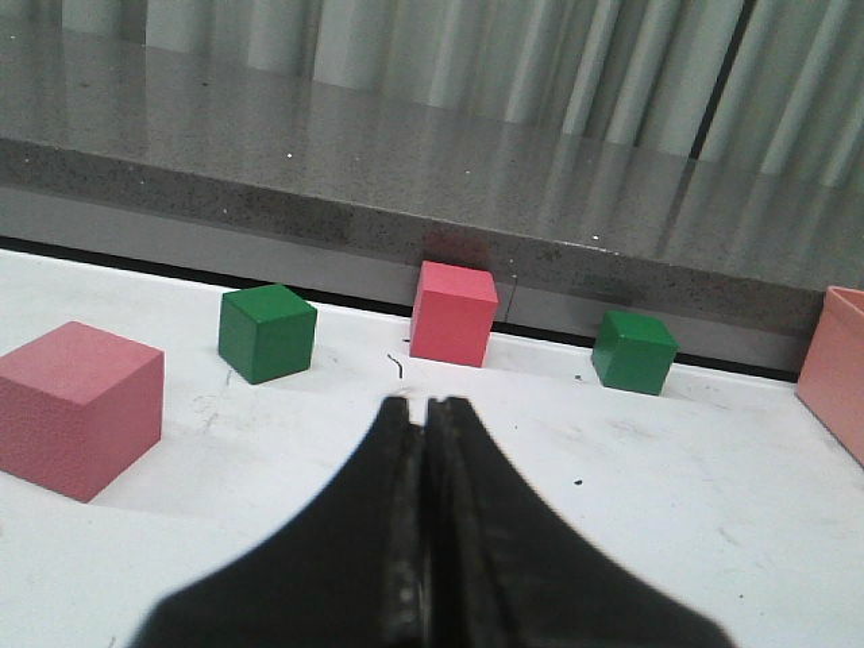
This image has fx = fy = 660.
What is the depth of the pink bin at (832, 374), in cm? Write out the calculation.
Real size: about 11.7 cm
Edge pixels: (830, 288), (830, 428)
Size in the image = 428 - 288 = 140 px
Depth = focal length * real size / size in the image = 660 * 11.7 / 140 = 55.2 cm
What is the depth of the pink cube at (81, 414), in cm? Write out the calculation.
Real size: about 9.3 cm
Edge pixels: (81, 324), (81, 500)
Size in the image = 500 - 324 = 176 px
Depth = focal length * real size / size in the image = 660 * 9.3 / 176 = 34.9 cm
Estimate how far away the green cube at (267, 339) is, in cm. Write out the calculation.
Real size: about 6.8 cm
Edge pixels: (267, 285), (267, 380)
Size in the image = 380 - 285 = 95 px
Depth = focal length * real size / size in the image = 660 * 6.8 / 95 = 47.2 cm
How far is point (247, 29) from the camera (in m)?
1.099
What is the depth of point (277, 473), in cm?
37.7
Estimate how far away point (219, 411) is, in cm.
41.8
